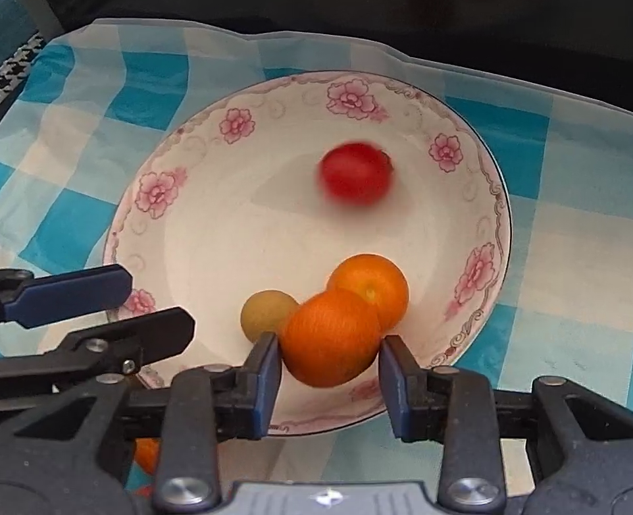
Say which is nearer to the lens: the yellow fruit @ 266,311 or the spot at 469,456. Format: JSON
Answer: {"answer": "spot at 469,456"}
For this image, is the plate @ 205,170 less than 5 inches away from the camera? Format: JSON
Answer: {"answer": false}
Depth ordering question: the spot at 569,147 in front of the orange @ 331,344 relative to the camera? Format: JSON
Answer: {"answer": false}
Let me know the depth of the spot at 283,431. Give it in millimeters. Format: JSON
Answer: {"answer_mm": 164}
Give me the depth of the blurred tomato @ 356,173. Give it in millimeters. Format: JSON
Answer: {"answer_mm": 217}
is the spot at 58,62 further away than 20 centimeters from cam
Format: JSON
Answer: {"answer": true}
